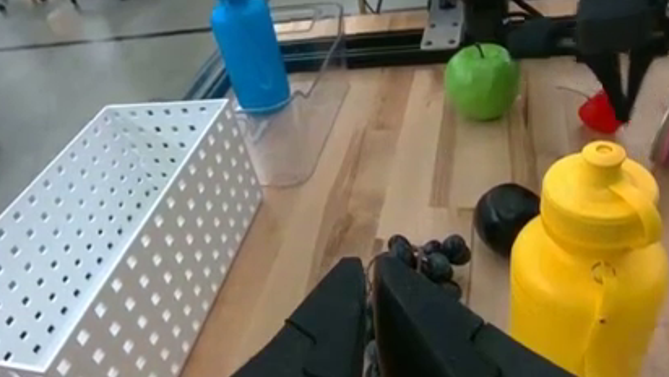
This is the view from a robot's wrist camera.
Compute the lateral displacement of the yellow bottle at (588,257) from the center of the fingertips. Answer in a sentence.
Answer:
To be in line with the yellow bottle at (588,257), the fingertips should slide 11.1cm to the right.
With 30cm more along my pointing direction, would I still be short of the yellow bottle at (588,257)? Return a boolean.
Answer:
False
